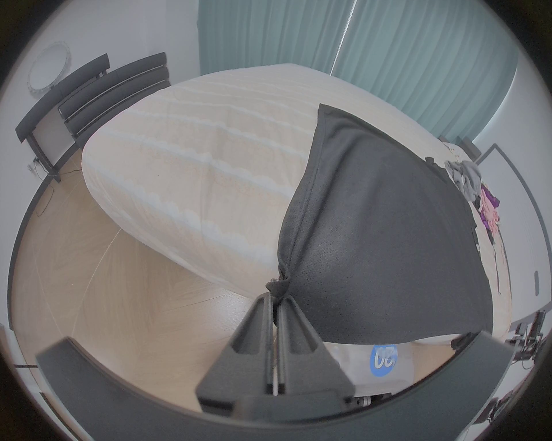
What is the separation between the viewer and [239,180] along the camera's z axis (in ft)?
0.544

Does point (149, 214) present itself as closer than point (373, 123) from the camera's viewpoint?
Yes

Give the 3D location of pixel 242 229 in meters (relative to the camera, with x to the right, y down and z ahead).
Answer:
(-0.032, 0.009, 0.143)

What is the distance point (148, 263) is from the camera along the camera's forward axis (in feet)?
1.524

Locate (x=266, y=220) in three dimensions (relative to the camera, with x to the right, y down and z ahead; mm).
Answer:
(-9, 0, 149)

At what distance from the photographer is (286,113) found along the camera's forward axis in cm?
26.9

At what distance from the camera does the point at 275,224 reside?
14.8 cm

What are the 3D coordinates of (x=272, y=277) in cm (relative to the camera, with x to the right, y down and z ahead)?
(-0.3, 5.5, 13.8)

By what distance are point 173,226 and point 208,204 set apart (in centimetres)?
5.0

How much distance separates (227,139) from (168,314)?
58.2 cm

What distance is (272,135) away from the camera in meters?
0.219

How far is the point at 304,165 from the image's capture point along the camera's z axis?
7.67 inches

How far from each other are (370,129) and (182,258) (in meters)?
0.459

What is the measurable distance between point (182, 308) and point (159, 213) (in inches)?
18.36

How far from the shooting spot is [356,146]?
24.1cm

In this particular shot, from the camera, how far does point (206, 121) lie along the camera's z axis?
21.4 cm

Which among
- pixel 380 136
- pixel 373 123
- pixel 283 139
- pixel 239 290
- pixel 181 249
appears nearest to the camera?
pixel 181 249

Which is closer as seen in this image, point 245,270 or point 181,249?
point 245,270

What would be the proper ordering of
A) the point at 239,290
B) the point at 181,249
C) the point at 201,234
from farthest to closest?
1. the point at 239,290
2. the point at 181,249
3. the point at 201,234

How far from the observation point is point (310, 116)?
0.283m

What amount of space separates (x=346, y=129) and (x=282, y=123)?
13.7cm

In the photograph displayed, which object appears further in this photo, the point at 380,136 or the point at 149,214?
the point at 380,136

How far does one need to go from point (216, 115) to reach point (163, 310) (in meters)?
0.616
